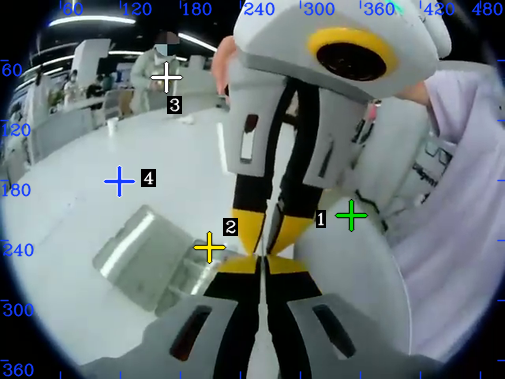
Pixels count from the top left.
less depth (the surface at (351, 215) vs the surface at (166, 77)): the surface at (351, 215)
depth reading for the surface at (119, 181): 38.1cm
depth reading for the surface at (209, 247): 26.1cm
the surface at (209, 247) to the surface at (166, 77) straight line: 155.3cm
